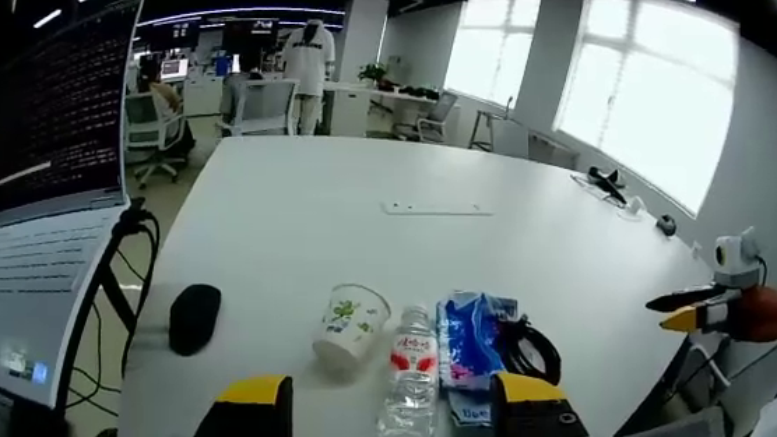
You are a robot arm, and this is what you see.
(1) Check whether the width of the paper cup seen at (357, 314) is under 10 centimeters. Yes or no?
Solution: Yes
